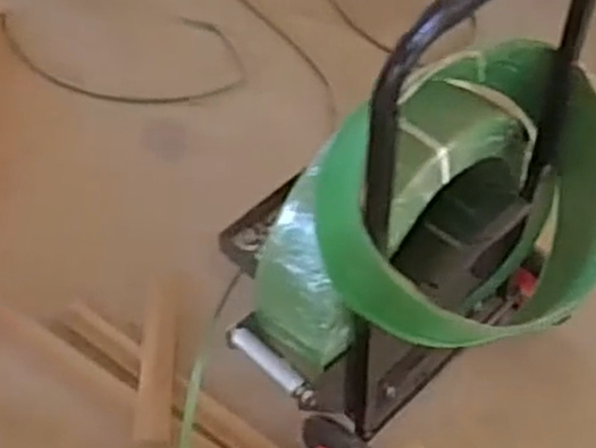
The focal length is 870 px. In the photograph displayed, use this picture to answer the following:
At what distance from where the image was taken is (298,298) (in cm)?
125.1

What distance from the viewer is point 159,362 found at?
67.38 inches

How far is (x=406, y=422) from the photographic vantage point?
1680 mm

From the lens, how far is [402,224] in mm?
1198

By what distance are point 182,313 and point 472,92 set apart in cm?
73.1

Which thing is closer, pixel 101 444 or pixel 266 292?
pixel 266 292

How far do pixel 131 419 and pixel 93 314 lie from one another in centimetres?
22.0

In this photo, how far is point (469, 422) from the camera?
171.6 cm

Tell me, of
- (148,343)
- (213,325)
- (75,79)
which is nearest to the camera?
(213,325)

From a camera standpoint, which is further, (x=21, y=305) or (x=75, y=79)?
(x=75, y=79)

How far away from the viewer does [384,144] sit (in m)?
0.956

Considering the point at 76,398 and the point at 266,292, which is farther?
the point at 76,398

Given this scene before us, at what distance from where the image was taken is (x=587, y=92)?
49.66 inches

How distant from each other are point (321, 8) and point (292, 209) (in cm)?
144.0

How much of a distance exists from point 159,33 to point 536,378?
130.7cm

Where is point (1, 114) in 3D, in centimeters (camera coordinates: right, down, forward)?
(-75.8, -28.1, 226.3)

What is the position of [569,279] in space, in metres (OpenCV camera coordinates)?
(0.423, 0.086, 1.340)

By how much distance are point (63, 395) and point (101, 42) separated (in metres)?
1.042

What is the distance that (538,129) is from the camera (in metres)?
1.378

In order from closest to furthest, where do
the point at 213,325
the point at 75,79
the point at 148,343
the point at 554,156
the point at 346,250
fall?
the point at 346,250 → the point at 554,156 → the point at 213,325 → the point at 148,343 → the point at 75,79

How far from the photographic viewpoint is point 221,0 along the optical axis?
92.52 inches

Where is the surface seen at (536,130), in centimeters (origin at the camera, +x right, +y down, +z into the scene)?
(38.3, -15.0, 138.1)

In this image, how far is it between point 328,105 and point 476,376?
2.521 ft
